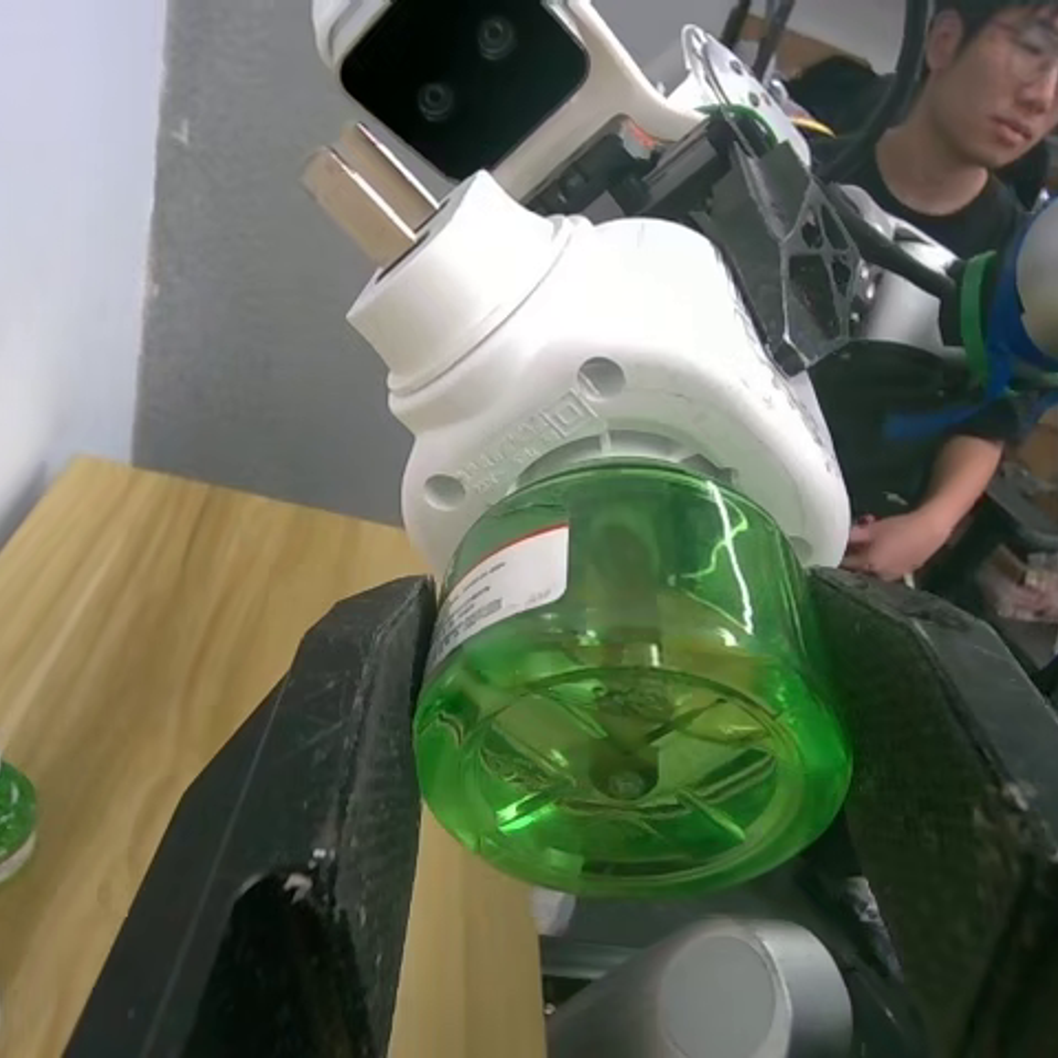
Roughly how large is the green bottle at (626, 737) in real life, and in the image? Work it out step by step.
Physical size ≈ 4.7 cm
Edges: (559, 475), (667, 893)
Size in pixels = √((667 - 559)² + (893 - 475)²) = 432 px
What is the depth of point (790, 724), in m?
0.08
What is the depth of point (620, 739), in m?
0.08
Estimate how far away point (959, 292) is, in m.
0.29
